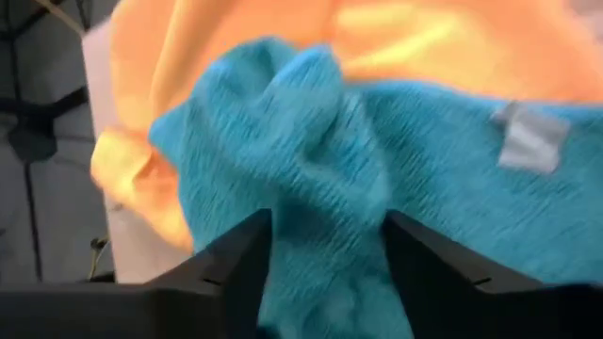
**In 3D, how far are the fingertips from the teal towel seen at [329, 179]?**
About 17 mm.

**Compute the depth of the orange towel seen at [396, 42] in camera coordinates.**
About 161 mm.

**how far is the orange towel seen at [396, 42] off the gripper centerline, left or right?**
39 mm right.

**Find the gripper-frame vertical offset from the pointing axis to the orange towel seen at [396, 42].**
65 mm up.

